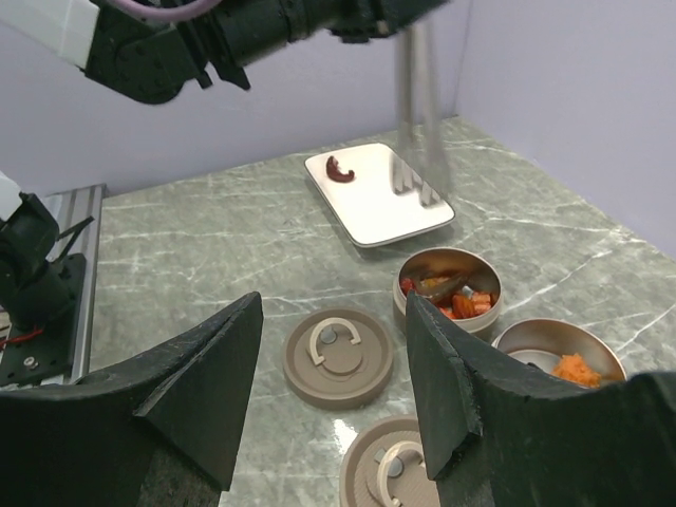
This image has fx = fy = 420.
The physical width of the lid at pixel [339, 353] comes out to 11.0 centimetres.
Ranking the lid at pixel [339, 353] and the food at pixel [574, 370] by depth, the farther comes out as the lid.
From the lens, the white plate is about 60.1 centimetres away.
